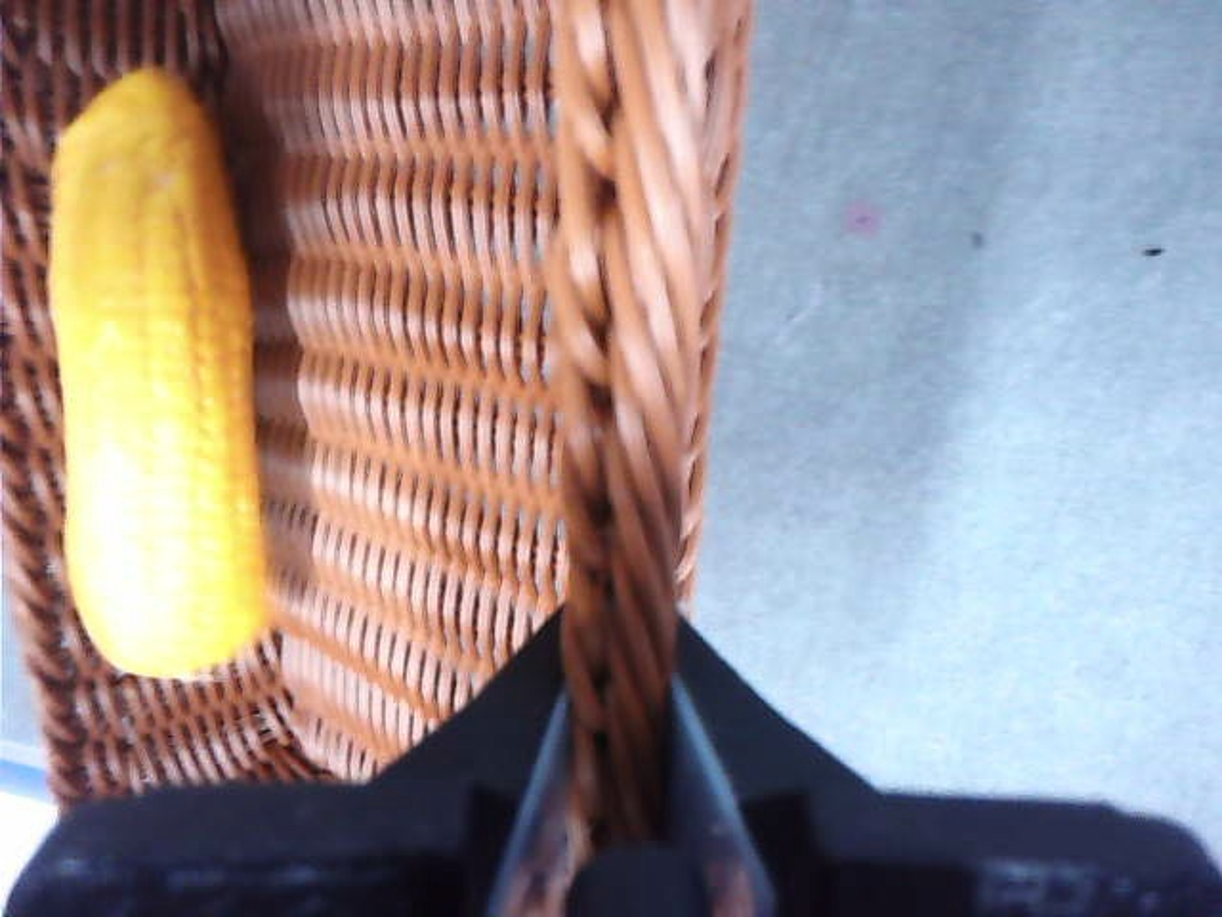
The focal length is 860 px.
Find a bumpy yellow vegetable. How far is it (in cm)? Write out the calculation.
Pixel: (149, 287)
Endpoints: (137, 73), (172, 674)
Apparent size = sqrt((172 - 137)^2 + (674 - 73)^2) = 602 px
True size ≈ 14.9 cm
Distance from the camera = focal length * true size / apparent size = 860 * 14.9 / 602 = 21.3 cm
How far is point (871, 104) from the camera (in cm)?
28.3
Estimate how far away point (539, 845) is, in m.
0.071
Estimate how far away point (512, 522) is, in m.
0.189
